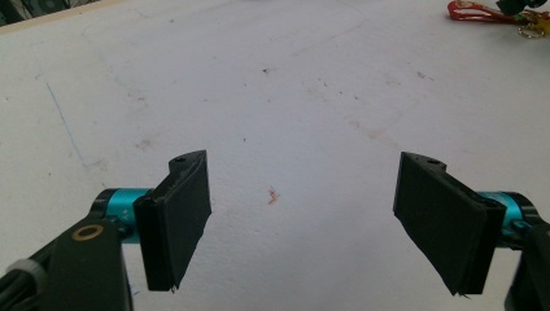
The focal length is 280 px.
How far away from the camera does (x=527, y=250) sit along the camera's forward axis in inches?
2.46

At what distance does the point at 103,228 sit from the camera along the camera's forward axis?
0.213 feet

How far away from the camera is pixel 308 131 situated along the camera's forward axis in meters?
0.224

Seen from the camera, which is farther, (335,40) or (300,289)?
(335,40)

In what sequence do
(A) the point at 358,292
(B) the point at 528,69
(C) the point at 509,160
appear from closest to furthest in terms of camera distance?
(A) the point at 358,292
(C) the point at 509,160
(B) the point at 528,69

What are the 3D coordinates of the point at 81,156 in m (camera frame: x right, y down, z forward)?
(-0.142, 0.001, 0.205)

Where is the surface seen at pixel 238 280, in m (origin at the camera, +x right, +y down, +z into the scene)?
(-0.019, 0.066, 0.148)

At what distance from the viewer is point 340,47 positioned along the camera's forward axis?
320mm

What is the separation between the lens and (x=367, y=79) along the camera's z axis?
275 mm

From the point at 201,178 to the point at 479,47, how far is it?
1.223ft

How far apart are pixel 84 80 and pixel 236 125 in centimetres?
16.6

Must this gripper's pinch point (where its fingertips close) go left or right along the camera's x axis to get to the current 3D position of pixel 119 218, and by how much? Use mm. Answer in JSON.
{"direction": "left", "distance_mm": 52}

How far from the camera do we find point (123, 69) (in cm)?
28.5

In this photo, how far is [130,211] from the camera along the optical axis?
0.074m

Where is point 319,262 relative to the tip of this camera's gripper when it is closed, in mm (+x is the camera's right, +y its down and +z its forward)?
(15, 53, 42)

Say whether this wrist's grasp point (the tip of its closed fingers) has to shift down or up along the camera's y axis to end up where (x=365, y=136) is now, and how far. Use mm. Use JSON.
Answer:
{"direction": "up", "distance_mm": 21}

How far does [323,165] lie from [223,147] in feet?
0.247

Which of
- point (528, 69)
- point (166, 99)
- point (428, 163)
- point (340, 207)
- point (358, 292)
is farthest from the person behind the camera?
point (528, 69)

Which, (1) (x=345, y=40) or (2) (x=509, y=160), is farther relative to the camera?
(1) (x=345, y=40)

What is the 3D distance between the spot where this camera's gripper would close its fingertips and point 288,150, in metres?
0.098

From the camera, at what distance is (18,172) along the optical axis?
194 millimetres

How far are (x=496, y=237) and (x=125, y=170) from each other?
0.205 meters

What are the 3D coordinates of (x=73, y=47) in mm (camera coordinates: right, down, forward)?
(-226, -122, 314)

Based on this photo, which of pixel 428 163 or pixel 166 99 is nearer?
pixel 428 163

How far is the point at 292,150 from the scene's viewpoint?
0.210 metres

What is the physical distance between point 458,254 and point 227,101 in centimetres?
21.1
